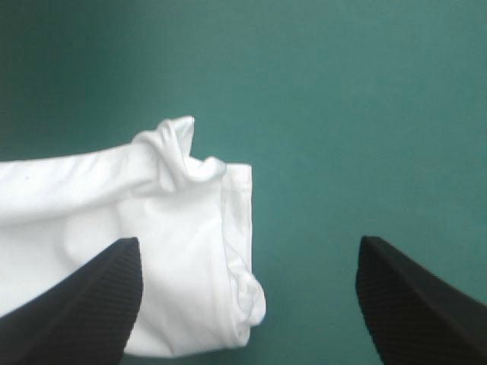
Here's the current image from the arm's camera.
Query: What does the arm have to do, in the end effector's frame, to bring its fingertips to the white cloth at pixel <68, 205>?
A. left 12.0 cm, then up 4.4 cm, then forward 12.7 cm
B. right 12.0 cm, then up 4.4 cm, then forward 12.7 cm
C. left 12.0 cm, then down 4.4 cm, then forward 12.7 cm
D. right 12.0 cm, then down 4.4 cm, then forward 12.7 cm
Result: C
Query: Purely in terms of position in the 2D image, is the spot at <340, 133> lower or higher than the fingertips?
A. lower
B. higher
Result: B
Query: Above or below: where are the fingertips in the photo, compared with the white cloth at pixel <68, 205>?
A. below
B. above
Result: A
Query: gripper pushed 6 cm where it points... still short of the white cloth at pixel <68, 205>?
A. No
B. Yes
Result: B
